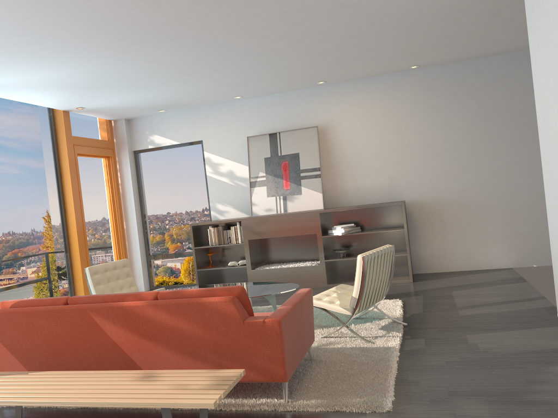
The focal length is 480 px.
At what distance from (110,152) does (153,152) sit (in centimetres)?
75

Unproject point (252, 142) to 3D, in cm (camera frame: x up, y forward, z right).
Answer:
(103, 802, -45)

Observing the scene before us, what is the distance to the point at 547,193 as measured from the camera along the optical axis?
3.77 meters

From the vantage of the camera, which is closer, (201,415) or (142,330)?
(201,415)

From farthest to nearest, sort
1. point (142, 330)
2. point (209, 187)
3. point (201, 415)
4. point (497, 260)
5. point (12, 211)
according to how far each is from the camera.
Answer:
point (209, 187) → point (497, 260) → point (12, 211) → point (142, 330) → point (201, 415)

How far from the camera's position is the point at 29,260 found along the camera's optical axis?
6806 millimetres

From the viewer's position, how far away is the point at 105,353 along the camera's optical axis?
3.53 meters

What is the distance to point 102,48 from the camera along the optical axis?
4.97m

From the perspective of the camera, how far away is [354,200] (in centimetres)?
775

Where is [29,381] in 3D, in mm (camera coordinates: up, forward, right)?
(-1209, 3296, -1704)

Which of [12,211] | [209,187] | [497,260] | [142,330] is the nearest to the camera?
[142,330]

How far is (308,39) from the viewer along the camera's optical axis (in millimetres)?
5415

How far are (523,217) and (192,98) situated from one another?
535cm

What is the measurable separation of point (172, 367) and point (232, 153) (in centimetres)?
528

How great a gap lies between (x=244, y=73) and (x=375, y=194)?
280cm

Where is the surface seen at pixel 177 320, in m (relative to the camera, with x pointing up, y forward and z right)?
(-0.79, 3.30, -0.69)

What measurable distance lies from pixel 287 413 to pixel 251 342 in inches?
20.5

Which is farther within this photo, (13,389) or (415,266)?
(415,266)

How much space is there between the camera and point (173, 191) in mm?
8714

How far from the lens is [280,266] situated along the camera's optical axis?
7.44 m

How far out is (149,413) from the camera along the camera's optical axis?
341 centimetres

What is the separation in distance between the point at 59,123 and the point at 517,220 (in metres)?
7.10

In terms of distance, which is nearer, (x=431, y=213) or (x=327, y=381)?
(x=327, y=381)
